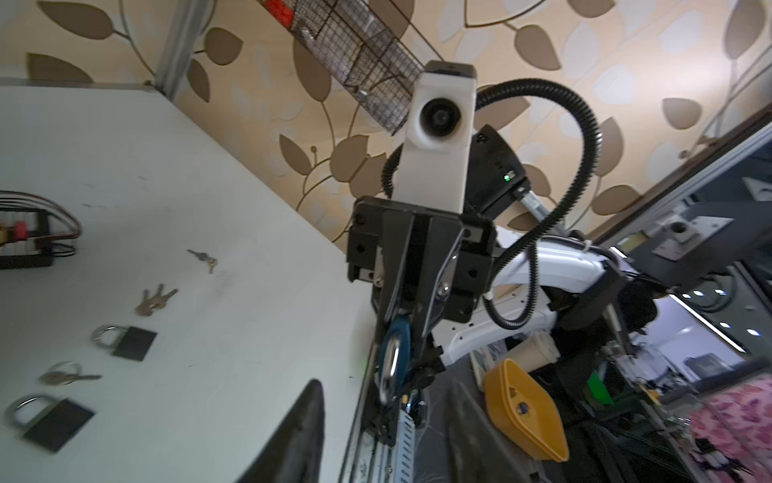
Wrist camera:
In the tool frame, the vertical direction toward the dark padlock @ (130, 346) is down.
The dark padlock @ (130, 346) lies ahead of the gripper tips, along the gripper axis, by 16.4 cm.
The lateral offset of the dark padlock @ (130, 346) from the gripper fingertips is 28.6 cm left.
